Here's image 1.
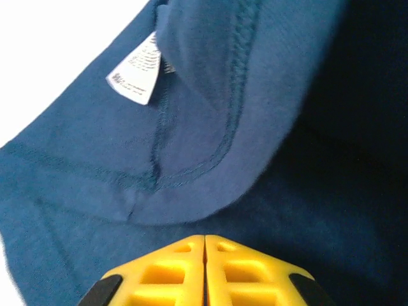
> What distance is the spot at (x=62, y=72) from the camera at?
Depth: 18.5 cm.
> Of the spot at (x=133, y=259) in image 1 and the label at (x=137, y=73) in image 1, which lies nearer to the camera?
The spot at (x=133, y=259) in image 1 is closer to the camera.
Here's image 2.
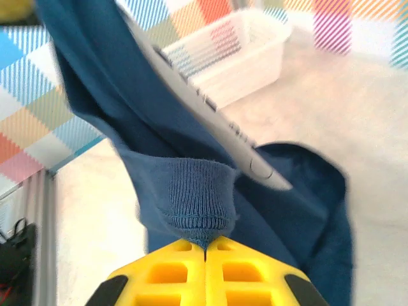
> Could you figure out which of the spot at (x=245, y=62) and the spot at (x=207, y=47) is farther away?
I think the spot at (x=207, y=47).
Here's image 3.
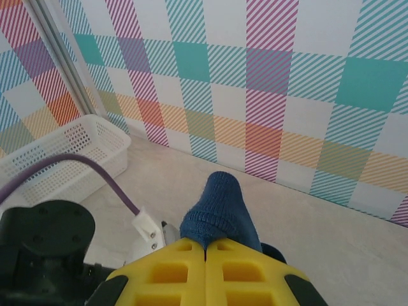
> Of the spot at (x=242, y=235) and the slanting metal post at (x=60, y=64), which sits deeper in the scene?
That would be the slanting metal post at (x=60, y=64).
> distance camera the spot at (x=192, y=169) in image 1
12.9 cm, roughly.
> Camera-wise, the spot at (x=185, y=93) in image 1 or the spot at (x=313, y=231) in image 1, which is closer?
The spot at (x=313, y=231) in image 1 sits closer.
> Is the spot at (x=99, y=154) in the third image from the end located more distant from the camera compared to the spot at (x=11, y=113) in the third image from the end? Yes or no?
No
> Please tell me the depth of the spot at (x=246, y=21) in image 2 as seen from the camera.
About 63.0 cm.
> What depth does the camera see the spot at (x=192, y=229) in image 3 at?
The camera is 8.2 cm from the spot at (x=192, y=229) in image 3.
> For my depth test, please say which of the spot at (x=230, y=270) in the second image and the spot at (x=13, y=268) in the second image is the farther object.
It would be the spot at (x=13, y=268) in the second image.
